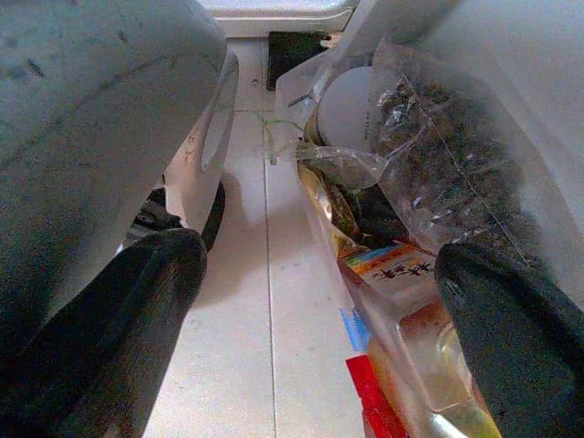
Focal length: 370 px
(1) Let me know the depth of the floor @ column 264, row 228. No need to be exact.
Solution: Approx. 23 in.
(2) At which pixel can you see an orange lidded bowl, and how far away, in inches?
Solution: Orange lidded bowl not found.
